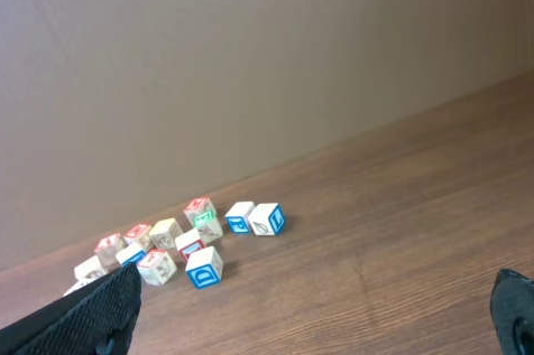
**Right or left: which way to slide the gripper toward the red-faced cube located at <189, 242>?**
left

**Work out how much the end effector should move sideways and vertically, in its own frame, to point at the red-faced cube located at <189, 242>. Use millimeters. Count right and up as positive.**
(-160, -218)

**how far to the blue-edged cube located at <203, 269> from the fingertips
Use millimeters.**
345

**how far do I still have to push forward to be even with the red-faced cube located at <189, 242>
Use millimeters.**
290

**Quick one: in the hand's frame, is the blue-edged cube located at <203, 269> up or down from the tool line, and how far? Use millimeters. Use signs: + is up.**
-214

